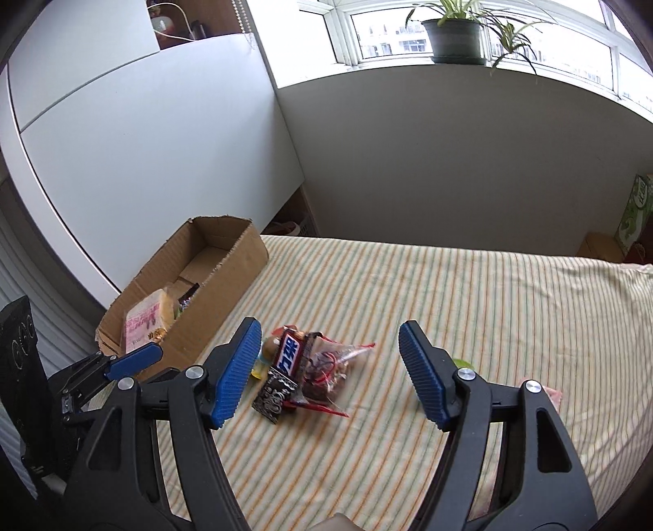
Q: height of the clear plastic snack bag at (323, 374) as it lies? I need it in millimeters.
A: 33 mm
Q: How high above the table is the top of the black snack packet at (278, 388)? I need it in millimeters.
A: 24 mm
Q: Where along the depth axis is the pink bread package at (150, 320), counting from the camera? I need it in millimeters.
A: 242 mm
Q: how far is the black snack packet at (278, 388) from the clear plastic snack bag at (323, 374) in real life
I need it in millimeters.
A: 44 mm
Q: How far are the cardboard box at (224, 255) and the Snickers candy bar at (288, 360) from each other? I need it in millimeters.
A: 233 mm
